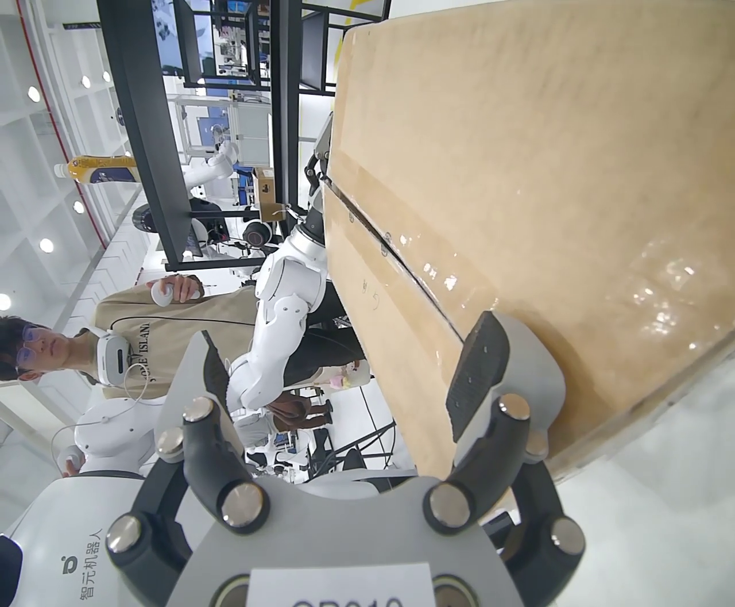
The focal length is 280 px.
Prompt: Depth estimate for the spot at (347, 557), please. Use cm. Tell me briefly.
Response: The estimated depth of the spot at (347, 557) from the camera is 4.8 centimeters.

Prompt: Depth estimate for the spot at (334, 340), please. Use cm. Tell me briefly.
Response: The estimated depth of the spot at (334, 340) from the camera is 92.6 centimeters.

Prompt: Depth estimate for the spot at (615, 515), please. Use cm. Tell me briefly.
Response: The estimated depth of the spot at (615, 515) from the camera is 20.6 centimeters.

Prompt: Depth estimate for the spot at (580, 22), please. Use cm. Tell me briefly.
Response: The estimated depth of the spot at (580, 22) from the camera is 6.9 centimeters.

Prompt: Depth estimate for the spot at (465, 385), please. Use cm. Tell me briefly.
Response: The estimated depth of the spot at (465, 385) from the camera is 9.2 centimeters.

Prompt: Depth estimate for the spot at (577, 321), please. Use cm. Tell me briefly.
Response: The estimated depth of the spot at (577, 321) from the camera is 7.7 centimeters.

Prompt: I want to know how far the spot at (426, 524) is from the camera. Use cm. Tell me briefly.
Response: Seen from the camera, the spot at (426, 524) lies at a depth of 5.5 centimeters.

Prompt: Tell me the distance between the spot at (577, 321) and the spot at (465, 385). Use cm. Tell me briefly.
Response: A string stretched from the spot at (577, 321) to the spot at (465, 385) would measure 3.8 centimeters.

